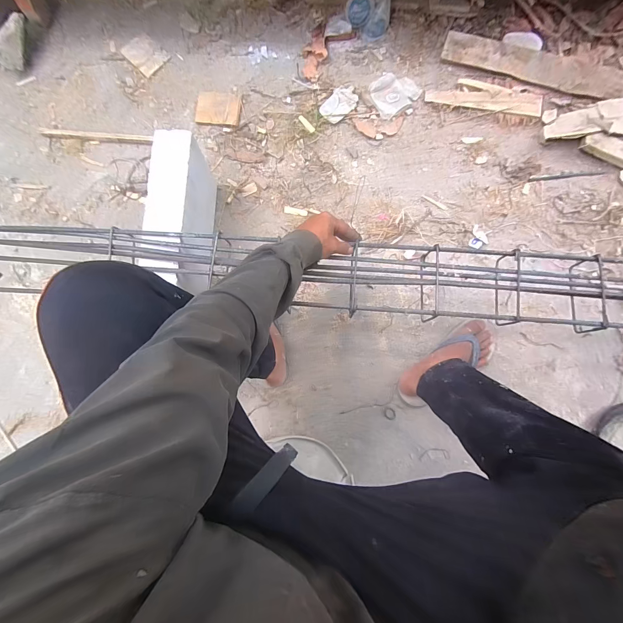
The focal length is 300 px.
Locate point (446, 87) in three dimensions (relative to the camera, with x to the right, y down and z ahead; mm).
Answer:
(375, -625, 833)

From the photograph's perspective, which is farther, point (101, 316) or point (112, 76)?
point (112, 76)

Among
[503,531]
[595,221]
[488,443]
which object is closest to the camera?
[503,531]

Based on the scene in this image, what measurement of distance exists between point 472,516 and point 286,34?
1.181 meters

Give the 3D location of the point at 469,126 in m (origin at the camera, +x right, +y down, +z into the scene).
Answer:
(0.436, -0.511, 0.826)

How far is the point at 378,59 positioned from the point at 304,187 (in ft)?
1.433

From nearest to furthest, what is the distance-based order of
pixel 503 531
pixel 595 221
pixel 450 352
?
pixel 503 531, pixel 450 352, pixel 595 221

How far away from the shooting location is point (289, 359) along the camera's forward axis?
75.1cm

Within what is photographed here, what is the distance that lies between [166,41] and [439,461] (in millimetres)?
1352

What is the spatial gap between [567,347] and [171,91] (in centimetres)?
126.0

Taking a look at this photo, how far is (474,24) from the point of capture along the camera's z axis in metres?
0.841

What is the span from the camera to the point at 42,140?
825 millimetres

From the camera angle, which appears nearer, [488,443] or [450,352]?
[488,443]

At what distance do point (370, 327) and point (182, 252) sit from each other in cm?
46.1

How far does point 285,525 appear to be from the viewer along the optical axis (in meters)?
0.324

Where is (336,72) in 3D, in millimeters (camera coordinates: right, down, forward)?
(71, -673, 842)

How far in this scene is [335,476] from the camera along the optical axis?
2.231ft

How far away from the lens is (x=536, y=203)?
78.6 cm

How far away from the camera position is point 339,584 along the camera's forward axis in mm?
286

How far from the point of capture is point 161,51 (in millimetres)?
852

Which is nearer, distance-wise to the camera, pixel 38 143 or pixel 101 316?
pixel 101 316

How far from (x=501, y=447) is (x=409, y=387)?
31.5cm

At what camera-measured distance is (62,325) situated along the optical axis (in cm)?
29.3
